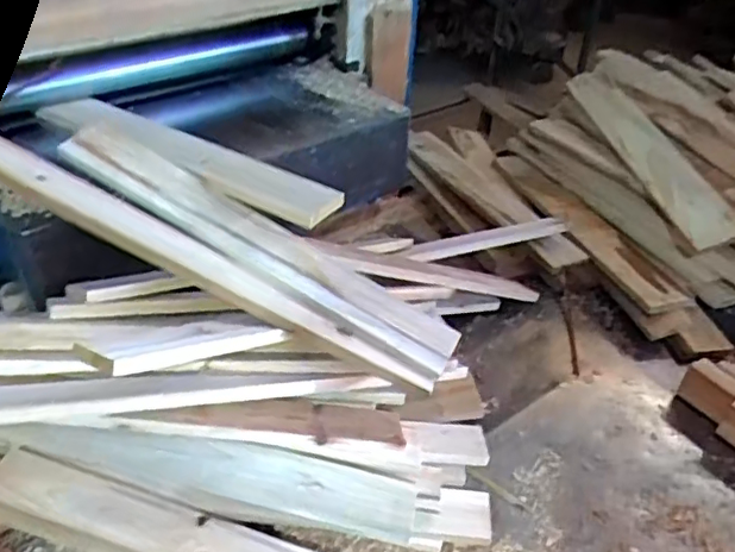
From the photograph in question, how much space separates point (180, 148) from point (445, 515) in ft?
1.674

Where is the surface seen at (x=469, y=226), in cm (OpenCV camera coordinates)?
(17.2, -8.3, 112.5)

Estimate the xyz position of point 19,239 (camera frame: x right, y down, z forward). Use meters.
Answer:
(-0.348, -0.036, 0.666)

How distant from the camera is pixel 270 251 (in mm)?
714

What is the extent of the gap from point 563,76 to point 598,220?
1456mm

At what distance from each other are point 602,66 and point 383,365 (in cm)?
89.1

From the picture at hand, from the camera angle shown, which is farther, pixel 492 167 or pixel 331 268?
pixel 492 167

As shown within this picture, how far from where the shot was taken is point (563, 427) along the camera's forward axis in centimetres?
81.9

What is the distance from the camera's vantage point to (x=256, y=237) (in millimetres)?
718

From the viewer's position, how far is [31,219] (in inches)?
26.33

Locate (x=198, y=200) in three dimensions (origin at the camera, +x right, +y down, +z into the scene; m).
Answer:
(-0.181, -0.081, 0.712)

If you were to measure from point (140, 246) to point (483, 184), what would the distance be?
2.324 feet

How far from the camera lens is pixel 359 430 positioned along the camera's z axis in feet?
2.248

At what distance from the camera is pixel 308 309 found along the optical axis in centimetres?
69.7

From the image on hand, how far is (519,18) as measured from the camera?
2603mm

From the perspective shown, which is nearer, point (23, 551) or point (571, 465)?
point (23, 551)

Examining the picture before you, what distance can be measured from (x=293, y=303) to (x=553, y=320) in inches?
17.81

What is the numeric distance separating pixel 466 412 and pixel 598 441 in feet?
0.539

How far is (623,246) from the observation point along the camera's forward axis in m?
1.039

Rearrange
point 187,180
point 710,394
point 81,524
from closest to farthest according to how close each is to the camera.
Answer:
point 81,524, point 187,180, point 710,394

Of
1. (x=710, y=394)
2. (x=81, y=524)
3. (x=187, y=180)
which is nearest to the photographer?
(x=81, y=524)

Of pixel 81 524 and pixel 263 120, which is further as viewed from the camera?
pixel 263 120

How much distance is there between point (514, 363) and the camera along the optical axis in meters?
0.907
